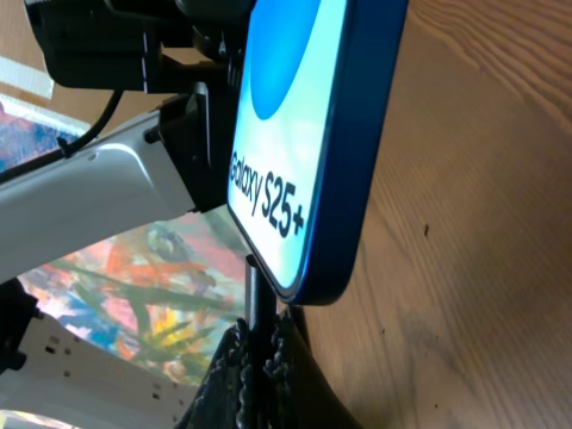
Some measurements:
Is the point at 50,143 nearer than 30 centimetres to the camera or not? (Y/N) N
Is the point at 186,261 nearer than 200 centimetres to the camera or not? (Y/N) Y
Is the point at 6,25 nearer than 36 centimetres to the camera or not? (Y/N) N
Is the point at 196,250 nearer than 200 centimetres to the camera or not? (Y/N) Y
